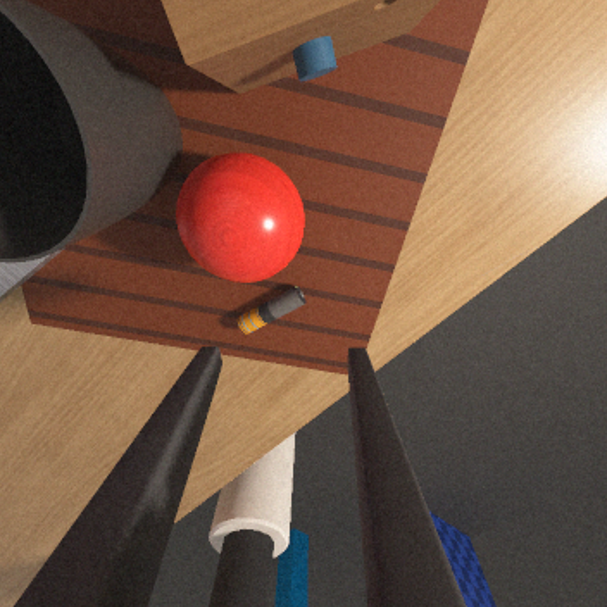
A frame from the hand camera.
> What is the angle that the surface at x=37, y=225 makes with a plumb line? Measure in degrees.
2°
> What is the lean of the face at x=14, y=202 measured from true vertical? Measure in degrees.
3°
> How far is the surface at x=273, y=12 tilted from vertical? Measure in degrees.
90°
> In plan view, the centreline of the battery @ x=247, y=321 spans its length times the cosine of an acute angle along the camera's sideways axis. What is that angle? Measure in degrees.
31°
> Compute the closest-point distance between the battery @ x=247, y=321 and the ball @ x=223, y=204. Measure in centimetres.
2.9 cm
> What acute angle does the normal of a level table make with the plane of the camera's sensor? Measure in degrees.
63°
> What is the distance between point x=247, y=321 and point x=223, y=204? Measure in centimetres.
10.3 cm
